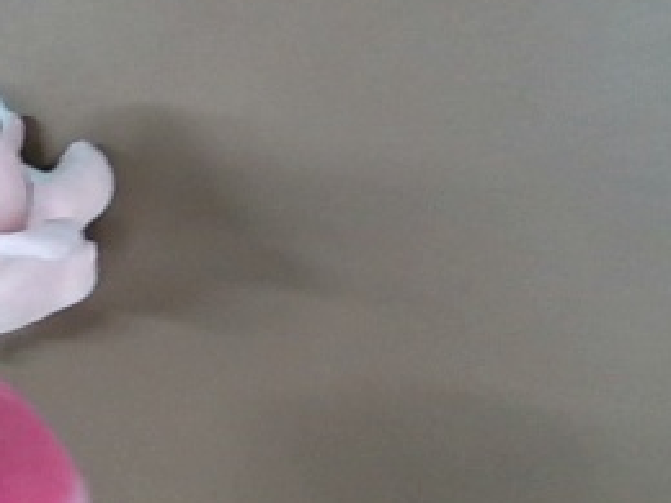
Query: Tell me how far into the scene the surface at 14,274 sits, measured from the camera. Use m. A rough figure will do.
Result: The camera is 0.50 m from the surface at 14,274.
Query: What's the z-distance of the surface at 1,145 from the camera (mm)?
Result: About 436 mm from the camera.
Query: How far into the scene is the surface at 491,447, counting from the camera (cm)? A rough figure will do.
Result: Maybe 54 cm.
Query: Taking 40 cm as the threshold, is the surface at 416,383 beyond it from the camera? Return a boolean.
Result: True
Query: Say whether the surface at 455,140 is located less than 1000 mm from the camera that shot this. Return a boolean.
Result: True
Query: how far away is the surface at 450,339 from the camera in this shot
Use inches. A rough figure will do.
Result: Approximately 21 in.
